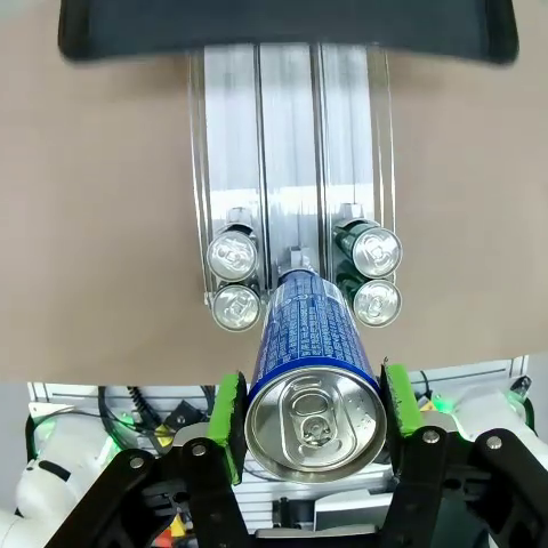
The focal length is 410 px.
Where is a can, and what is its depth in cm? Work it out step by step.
Position in the image: (368, 244)
Edges: (352, 261), (384, 228)
Span in pixels = sqrt((384 - 352)^2 + (261 - 228)^2) = 46 px
Physical span ≈ 4.6 cm
Depth = focal length * physical span / span in pixels = 410 * 4.6 / 46 = 41.0 cm
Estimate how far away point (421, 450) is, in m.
0.103
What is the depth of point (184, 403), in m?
0.745
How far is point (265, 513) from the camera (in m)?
0.815
